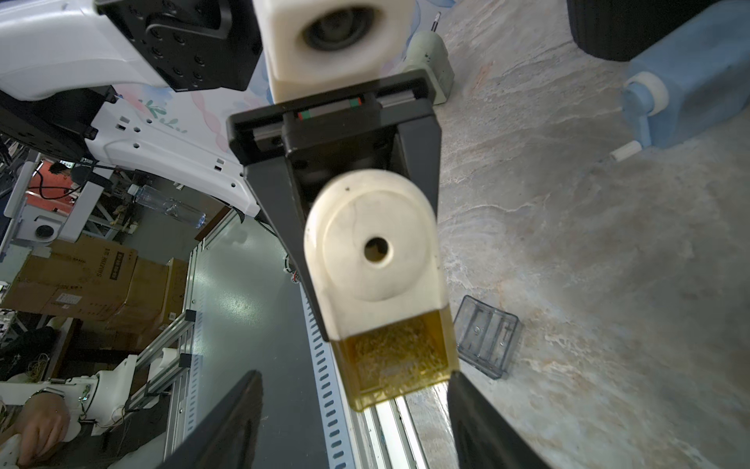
How far should the fingers shift up or down, in the wrist frame, to be in line with the yellow sharpener at pixel <371, 228>?
(1) 5.2 cm down (2) 5.2 cm up
(2)

How far ahead of the fingertips, along the approach axis, is the yellow sharpener at pixel <371, 228> in centimeters?
1.2 cm

